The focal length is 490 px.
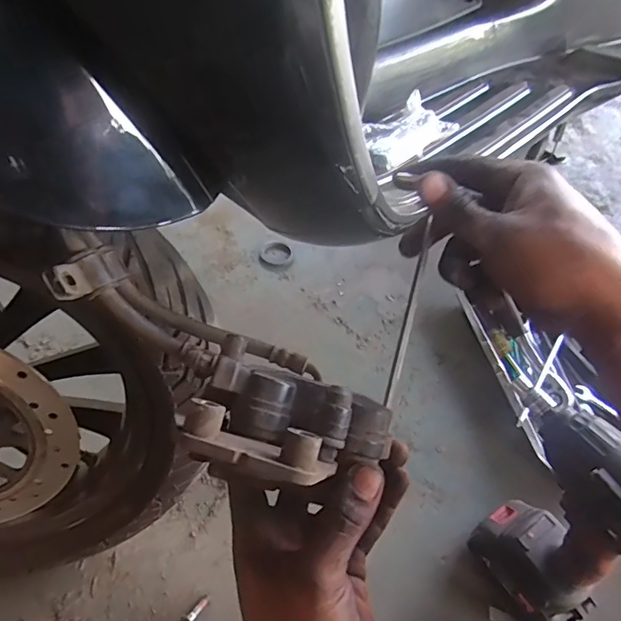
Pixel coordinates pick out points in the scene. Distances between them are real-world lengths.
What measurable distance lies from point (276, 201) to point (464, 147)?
0.264 metres

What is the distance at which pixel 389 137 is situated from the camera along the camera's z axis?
1.493ft

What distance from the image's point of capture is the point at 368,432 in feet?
0.854

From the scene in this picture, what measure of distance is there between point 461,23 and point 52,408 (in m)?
0.571

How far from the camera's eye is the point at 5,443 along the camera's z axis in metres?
0.396

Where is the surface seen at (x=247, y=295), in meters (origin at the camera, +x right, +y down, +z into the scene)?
(-0.105, -0.024, 0.814)

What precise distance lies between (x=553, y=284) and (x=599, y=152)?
119.0 centimetres

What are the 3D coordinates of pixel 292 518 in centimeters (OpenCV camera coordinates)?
(-1.0, 11.8, 27.7)

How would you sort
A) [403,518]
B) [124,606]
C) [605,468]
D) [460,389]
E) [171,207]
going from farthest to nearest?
[460,389]
[403,518]
[124,606]
[605,468]
[171,207]

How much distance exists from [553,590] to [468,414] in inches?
9.91

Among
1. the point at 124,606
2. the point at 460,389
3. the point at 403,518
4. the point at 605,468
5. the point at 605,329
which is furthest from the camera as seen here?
the point at 460,389

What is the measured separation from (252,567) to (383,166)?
0.334m

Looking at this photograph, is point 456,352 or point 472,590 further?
point 456,352

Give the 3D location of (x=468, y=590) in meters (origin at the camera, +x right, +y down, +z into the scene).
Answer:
(0.174, 0.309, 0.538)

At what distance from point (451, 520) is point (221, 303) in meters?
0.459

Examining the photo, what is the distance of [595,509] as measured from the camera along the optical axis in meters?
0.392

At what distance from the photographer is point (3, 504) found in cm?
42.6

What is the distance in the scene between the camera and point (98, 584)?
1.711 feet

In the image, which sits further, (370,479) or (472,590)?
(472,590)

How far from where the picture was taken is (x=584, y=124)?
4.345ft

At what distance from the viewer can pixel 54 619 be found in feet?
1.647

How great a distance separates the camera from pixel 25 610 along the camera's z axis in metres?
0.509

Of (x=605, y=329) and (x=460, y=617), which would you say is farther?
(x=460, y=617)
